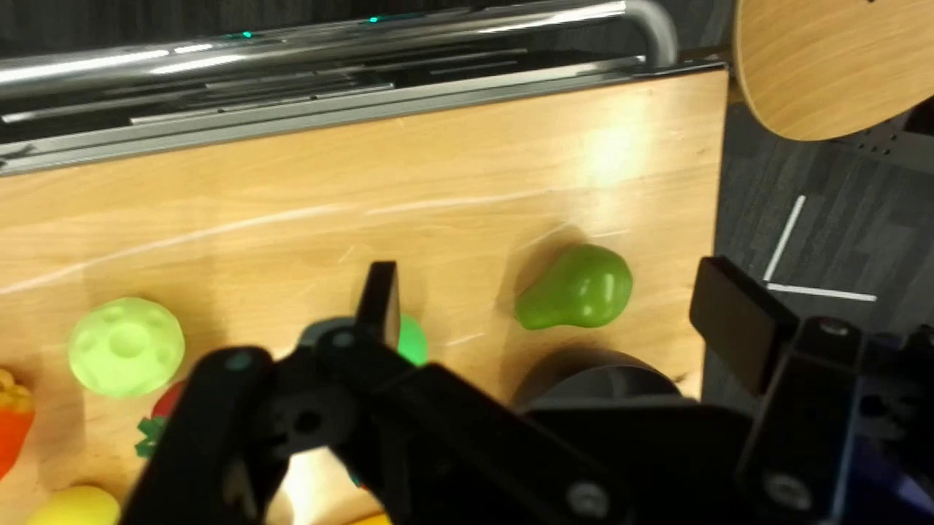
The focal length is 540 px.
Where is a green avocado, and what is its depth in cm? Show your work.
Position in the image: (579, 296)
Edge pixels: (528, 288), (632, 283)
Span in pixels = √((632 - 528)² + (288 - 283)²) = 104 px
Actual span ≈ 8.0 cm
Depth = focal length × actual span / span in pixels = 540 × 8.0 / 104 = 41.5 cm
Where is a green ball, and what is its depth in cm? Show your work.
Position in the image: (128, 340)
Edge pixels: (111, 301), (140, 395)
Span in pixels = √((140 - 111)² + (395 - 301)²) = 98 px
Actual span ≈ 6.4 cm
Depth = focal length × actual span / span in pixels = 540 × 6.4 / 98 = 35.3 cm
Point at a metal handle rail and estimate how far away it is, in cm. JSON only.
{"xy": [118, 66], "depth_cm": 34.7}
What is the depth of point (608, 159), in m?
0.417
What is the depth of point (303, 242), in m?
0.388
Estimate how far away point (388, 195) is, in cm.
38.9
